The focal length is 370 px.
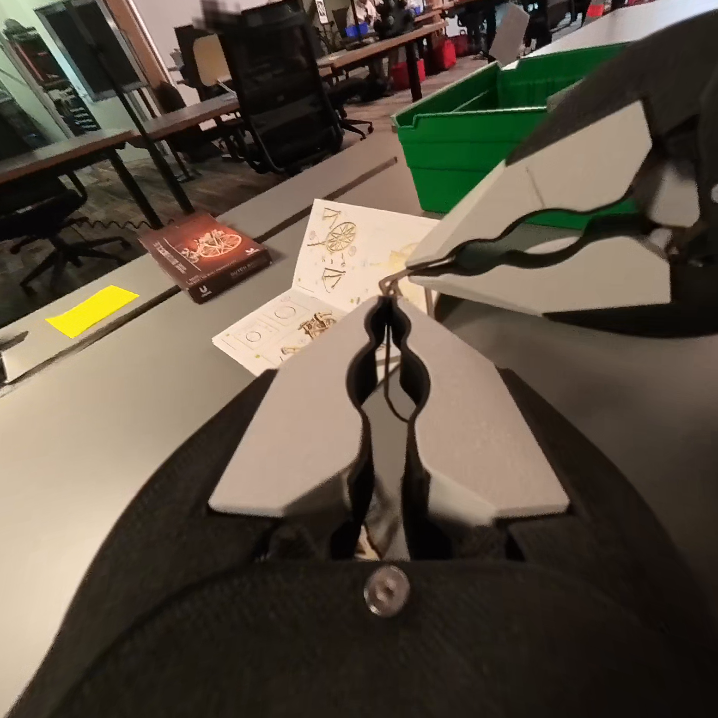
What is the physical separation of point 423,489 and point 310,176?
2.157 feet

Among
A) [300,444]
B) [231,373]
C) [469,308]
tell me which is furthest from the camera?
[231,373]

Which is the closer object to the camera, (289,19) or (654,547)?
(654,547)

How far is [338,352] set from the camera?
0.103 meters

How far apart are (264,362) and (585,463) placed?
25.6 cm

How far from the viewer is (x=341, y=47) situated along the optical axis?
4198 mm

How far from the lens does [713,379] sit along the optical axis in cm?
18.2

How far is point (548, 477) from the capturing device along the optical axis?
0.223 ft

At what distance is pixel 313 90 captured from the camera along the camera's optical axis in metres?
1.898

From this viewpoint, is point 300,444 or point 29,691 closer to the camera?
point 29,691

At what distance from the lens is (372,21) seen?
2.991m

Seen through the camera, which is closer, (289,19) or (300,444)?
(300,444)

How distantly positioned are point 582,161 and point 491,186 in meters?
0.030

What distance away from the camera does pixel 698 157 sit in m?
0.093

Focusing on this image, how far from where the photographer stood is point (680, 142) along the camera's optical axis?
96 mm

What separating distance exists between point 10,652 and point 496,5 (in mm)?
5033

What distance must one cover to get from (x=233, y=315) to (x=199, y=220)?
0.798ft

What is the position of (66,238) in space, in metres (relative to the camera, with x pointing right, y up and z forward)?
(-2.190, 0.925, 2.971)

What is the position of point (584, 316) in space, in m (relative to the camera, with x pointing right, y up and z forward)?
(0.084, 0.016, 0.130)

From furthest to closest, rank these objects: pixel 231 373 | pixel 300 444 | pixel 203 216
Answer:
pixel 203 216 > pixel 231 373 > pixel 300 444

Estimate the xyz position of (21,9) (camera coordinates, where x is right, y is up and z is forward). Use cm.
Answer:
(-371.7, 389.5, 425.9)

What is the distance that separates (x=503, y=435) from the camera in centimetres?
7.7

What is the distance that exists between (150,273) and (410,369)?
496mm
